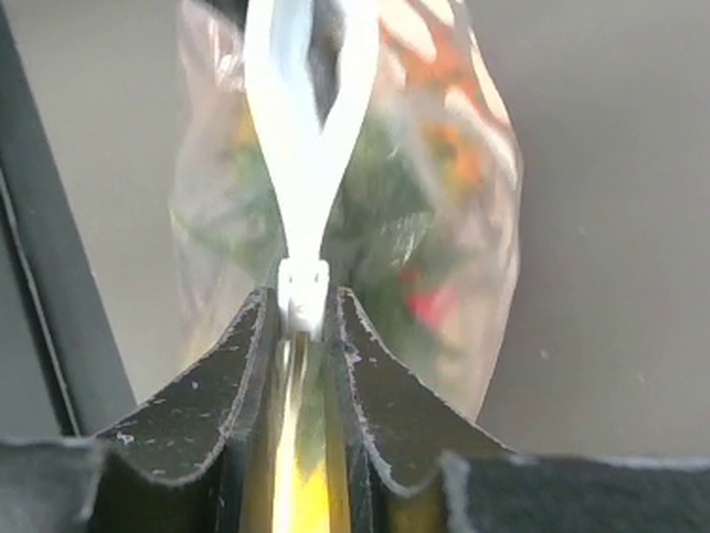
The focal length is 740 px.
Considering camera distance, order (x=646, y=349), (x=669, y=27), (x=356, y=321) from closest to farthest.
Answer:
(x=356, y=321), (x=646, y=349), (x=669, y=27)

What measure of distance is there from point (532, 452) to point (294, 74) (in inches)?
10.40

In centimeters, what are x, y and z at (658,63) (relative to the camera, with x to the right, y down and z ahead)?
(16.4, -11.0, 39.7)

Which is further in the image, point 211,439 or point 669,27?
point 669,27

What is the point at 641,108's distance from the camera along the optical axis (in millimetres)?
391

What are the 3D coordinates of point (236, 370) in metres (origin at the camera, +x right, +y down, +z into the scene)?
(-0.016, 0.014, 0.100)

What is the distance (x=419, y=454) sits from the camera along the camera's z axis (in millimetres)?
74

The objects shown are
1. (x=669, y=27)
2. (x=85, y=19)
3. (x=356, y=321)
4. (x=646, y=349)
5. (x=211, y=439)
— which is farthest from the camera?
(x=85, y=19)

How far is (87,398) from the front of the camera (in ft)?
1.26

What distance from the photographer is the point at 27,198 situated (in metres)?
0.42

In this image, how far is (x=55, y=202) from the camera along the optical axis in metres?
0.41

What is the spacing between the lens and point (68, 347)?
39.1 centimetres

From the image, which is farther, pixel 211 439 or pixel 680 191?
pixel 680 191

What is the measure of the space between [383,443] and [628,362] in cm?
31.1

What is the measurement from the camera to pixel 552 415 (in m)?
0.36

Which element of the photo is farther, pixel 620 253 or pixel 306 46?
pixel 620 253

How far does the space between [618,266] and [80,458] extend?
1.204ft

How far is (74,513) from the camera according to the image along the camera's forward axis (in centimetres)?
3.2

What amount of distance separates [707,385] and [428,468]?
0.33m

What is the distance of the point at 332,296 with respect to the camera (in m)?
0.14

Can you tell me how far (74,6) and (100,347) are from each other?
217 mm

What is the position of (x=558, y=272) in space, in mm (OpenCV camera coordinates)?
(101, 2, 374)

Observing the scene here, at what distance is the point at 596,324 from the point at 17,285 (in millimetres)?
302
